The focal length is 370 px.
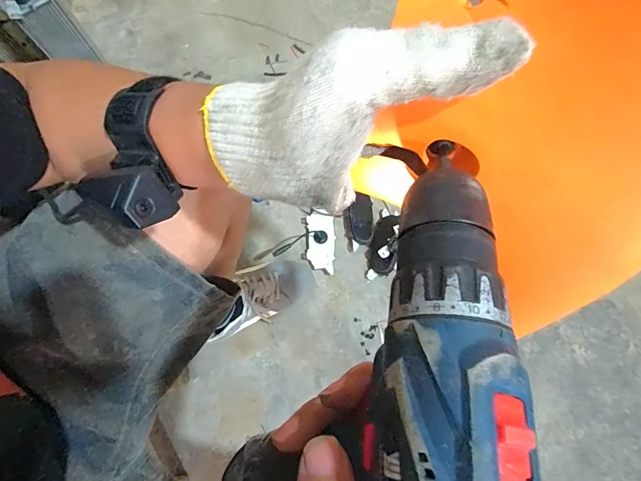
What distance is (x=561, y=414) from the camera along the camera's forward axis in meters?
0.719

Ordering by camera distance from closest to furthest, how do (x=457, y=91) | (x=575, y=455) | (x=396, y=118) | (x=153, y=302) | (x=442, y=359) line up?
(x=442, y=359)
(x=457, y=91)
(x=396, y=118)
(x=153, y=302)
(x=575, y=455)

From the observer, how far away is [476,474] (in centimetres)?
10.3

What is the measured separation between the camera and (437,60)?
0.465 feet

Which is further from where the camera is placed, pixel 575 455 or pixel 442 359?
pixel 575 455

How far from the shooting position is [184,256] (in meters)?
0.345

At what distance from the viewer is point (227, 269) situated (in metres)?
0.469

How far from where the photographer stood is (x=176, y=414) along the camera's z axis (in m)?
0.716

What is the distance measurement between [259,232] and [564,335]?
2.151ft

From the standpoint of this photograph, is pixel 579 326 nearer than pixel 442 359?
No

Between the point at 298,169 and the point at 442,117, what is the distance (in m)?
0.071

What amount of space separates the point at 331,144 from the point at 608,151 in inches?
4.36

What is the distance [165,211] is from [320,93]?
0.127 meters

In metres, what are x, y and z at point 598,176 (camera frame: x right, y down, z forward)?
(0.113, -0.026, 0.152)

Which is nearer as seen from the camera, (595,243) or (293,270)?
(595,243)

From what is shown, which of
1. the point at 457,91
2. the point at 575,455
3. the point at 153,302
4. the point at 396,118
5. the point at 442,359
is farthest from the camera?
the point at 575,455

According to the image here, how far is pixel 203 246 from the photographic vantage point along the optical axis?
354 mm

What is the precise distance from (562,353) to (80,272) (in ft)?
2.728

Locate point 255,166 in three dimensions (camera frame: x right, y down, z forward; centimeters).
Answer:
(-3.5, -3.9, 20.0)

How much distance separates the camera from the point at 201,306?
0.408m

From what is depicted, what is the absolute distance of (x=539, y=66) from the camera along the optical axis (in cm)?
14.6

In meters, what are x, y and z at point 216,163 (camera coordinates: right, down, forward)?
(-0.059, -0.044, 0.213)
